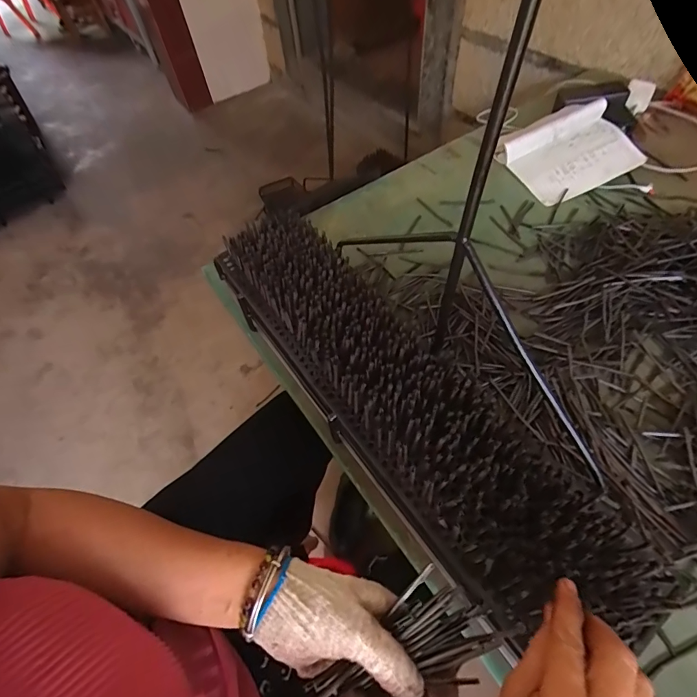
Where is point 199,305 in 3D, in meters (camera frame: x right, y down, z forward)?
(-0.571, -0.165, 1.514)

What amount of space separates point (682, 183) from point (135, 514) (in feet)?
3.23

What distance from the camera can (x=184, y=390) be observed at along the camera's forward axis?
52.38 inches

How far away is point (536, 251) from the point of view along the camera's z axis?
64.9 centimetres

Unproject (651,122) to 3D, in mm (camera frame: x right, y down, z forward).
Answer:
(635, -472, 825)

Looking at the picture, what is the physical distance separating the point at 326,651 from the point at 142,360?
1334 mm

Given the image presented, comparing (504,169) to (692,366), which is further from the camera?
(504,169)

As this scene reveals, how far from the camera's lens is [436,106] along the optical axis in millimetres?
1528

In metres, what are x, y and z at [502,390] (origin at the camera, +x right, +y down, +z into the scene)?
(0.196, 0.053, 0.503)

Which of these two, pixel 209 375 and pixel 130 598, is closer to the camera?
pixel 130 598

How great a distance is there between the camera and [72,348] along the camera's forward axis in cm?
149.9

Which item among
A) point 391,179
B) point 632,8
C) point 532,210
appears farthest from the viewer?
point 632,8

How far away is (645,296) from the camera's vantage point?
0.57 meters

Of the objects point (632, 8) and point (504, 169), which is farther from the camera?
point (632, 8)

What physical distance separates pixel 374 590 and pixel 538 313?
1.458 ft

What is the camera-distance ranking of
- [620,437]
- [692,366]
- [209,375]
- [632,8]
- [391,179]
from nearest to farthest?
1. [620,437]
2. [692,366]
3. [391,179]
4. [632,8]
5. [209,375]

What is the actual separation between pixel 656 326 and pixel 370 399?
0.44 meters

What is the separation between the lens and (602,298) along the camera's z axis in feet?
1.85

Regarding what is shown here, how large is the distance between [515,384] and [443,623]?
0.30 m

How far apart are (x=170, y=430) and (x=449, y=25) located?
1.62 meters

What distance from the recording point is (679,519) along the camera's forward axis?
1.333 ft

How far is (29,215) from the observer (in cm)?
188.8

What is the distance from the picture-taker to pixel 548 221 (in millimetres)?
693
